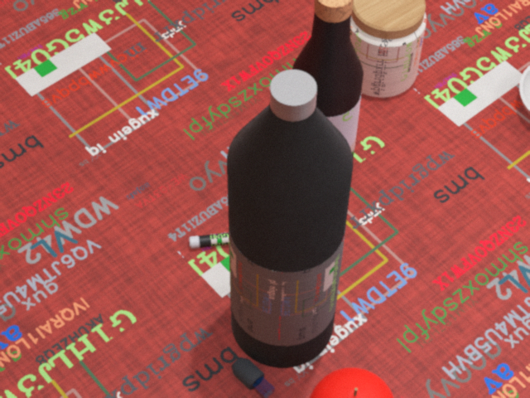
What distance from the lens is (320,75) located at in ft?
3.14

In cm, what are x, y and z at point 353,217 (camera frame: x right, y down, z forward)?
(8.0, 1.7, 106.8)

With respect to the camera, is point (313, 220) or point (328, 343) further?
point (328, 343)

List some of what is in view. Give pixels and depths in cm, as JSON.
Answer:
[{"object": "plug", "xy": [252, 377], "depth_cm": 96.0}, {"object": "bottle", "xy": [286, 225], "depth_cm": 80.2}]

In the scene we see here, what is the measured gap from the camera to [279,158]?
772 mm

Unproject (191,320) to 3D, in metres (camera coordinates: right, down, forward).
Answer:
(-0.063, 0.104, 1.006)

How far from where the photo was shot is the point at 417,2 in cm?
108.6

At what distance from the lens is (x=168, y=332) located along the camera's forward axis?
39.34 inches

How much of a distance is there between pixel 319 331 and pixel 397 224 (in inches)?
6.35

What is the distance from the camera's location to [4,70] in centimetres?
116.3

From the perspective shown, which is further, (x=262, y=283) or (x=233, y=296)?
(x=233, y=296)

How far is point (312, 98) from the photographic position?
29.34 inches

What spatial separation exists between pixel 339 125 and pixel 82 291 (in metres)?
0.27

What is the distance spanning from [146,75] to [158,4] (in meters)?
0.10

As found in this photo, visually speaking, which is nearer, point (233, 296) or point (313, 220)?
point (313, 220)

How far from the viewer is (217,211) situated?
1.07 m

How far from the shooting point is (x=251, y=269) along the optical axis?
0.87m

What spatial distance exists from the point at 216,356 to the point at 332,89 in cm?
24.3
